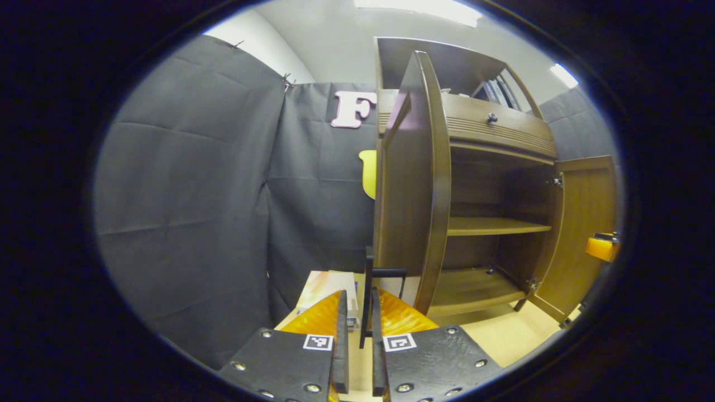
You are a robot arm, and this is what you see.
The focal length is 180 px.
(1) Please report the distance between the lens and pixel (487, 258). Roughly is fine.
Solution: Close to 68 cm.
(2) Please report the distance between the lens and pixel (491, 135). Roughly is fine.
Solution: Close to 31 cm.
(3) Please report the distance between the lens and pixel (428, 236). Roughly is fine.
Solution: Close to 12 cm.
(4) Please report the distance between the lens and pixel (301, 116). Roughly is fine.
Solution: Close to 99 cm.
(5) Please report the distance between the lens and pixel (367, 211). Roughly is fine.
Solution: Close to 98 cm.
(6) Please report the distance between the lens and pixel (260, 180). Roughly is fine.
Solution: Close to 82 cm.
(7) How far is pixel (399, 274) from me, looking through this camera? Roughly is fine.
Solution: Roughly 15 cm from the viewpoint.
